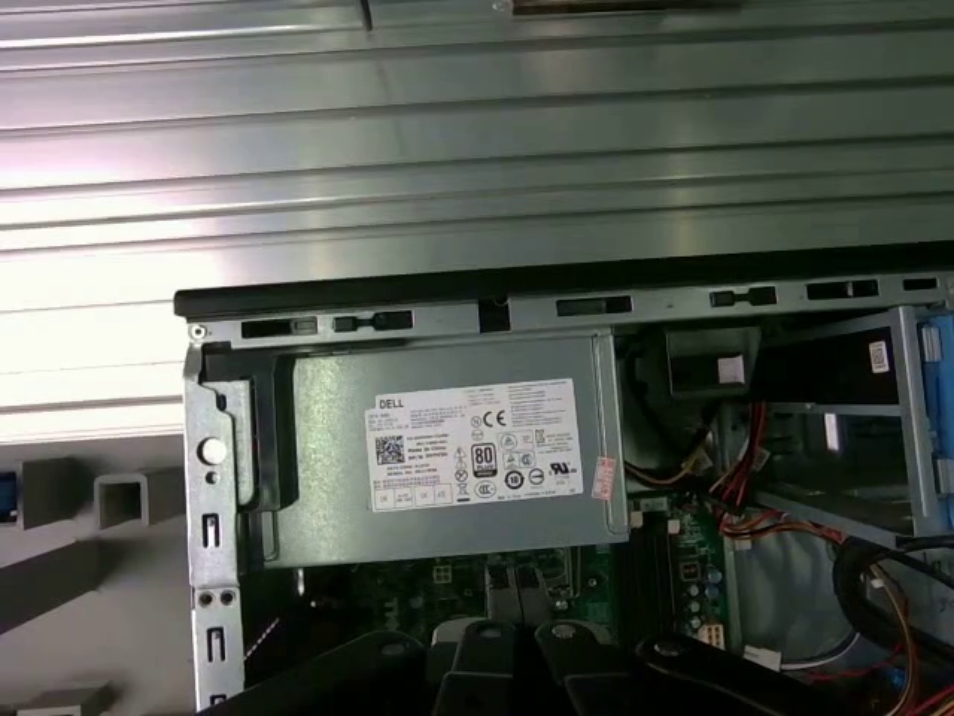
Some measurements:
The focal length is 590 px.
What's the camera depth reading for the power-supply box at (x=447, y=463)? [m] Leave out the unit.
0.216

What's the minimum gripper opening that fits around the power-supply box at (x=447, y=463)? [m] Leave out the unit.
0.076

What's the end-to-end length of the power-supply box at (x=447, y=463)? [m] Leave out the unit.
0.117

